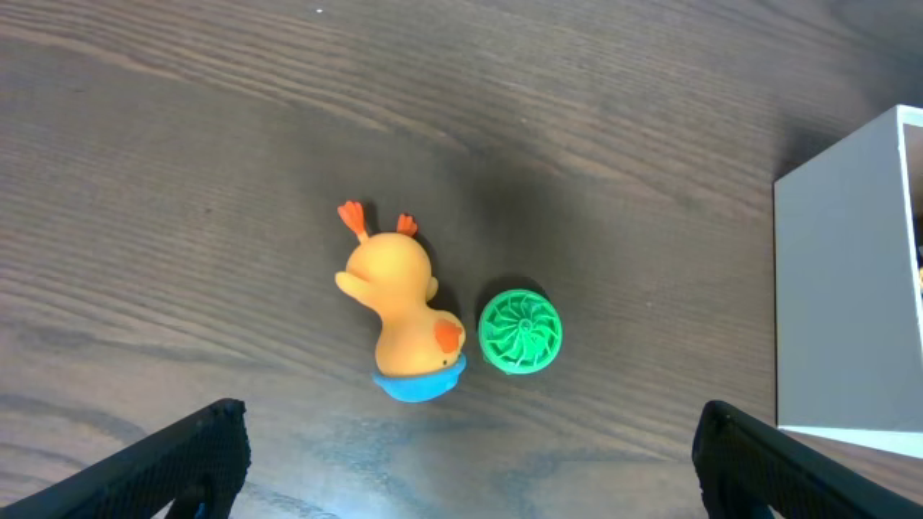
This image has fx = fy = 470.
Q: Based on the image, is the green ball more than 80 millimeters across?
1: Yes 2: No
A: 2: No
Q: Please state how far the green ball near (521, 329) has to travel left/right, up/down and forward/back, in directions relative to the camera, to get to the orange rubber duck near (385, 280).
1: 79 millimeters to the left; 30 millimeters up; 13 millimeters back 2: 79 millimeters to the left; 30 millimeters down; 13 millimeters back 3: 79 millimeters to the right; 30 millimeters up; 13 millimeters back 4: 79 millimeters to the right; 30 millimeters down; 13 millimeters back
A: 1: 79 millimeters to the left; 30 millimeters up; 13 millimeters back
